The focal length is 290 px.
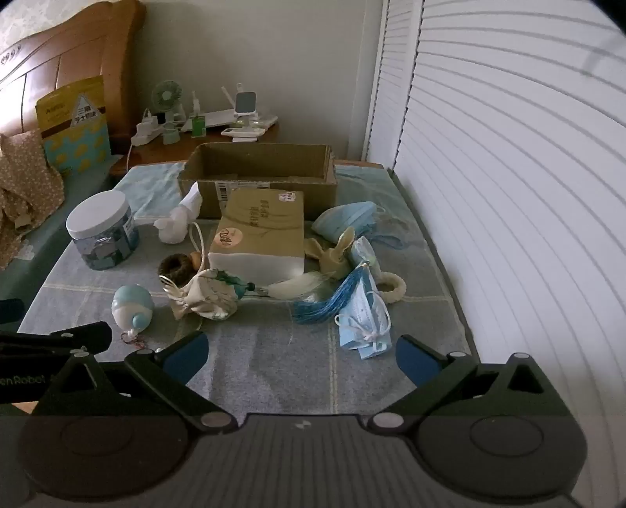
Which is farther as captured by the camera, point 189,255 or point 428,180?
point 428,180

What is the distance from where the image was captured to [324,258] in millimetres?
335

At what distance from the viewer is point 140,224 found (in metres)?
0.41

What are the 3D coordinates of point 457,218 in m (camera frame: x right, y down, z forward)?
(0.203, -0.066, 0.344)

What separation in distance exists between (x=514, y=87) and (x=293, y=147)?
36.0 centimetres

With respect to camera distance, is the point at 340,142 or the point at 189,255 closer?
the point at 189,255

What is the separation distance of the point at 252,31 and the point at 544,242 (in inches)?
41.60

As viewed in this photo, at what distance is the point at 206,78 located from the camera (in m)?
0.87

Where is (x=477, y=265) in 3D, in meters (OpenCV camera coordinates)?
(0.201, -0.003, 0.295)

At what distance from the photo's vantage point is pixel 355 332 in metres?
0.26

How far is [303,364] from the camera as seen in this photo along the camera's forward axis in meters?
0.26

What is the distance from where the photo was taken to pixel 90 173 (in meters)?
0.71

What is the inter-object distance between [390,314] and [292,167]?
316 mm

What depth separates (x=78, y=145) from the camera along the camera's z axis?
2.177 feet

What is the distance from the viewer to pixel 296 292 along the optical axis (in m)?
0.28

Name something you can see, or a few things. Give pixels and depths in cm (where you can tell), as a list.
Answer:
- quilted mat (274,352): 26.8 cm
- cream ring (391,287)

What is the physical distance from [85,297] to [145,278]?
0.09 metres

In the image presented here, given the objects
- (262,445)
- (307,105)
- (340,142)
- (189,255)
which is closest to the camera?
(262,445)
